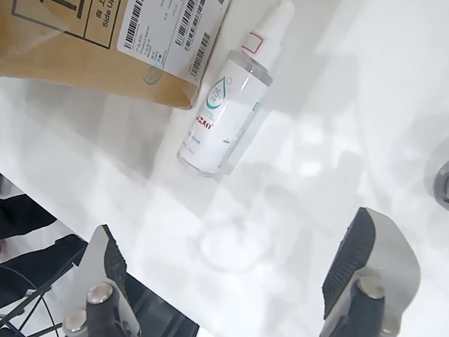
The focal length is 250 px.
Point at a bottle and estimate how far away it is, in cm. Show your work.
Position in the image: (231, 104)
Endpoints: (219, 74), (263, 97)
Apparent size = sqrt((263 - 219)^2 + (97 - 74)^2) = 50 px
Real size: about 3.8 cm
Distance = focal length * real size / apparent size = 250 * 3.8 / 50 = 19.0 cm
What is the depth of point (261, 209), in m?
0.240
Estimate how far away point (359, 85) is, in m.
0.188
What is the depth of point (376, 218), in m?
0.095
